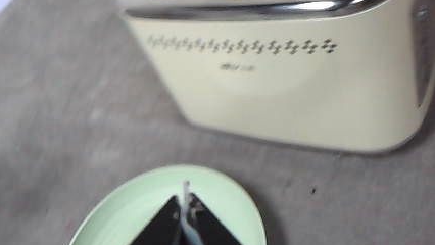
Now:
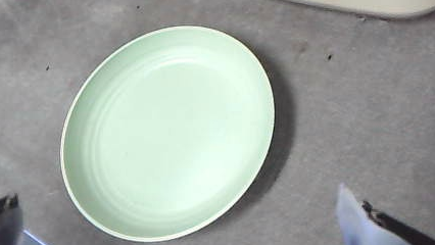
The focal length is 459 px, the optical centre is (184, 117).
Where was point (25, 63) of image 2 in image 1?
[24, 208]
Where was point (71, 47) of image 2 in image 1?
[71, 191]
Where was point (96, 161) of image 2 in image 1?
out of view
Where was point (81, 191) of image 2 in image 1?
out of view
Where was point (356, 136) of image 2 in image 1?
out of view
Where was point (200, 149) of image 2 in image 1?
out of view
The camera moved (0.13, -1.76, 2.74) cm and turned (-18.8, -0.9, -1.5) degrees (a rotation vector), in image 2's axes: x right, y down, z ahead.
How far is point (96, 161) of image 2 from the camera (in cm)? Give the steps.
Match in image 1: out of view, so can't triangulate
Estimated depth ~ 42.1 cm
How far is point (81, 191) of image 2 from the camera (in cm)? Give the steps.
Match in image 1: out of view, so can't triangulate
Estimated depth ~ 40.2 cm
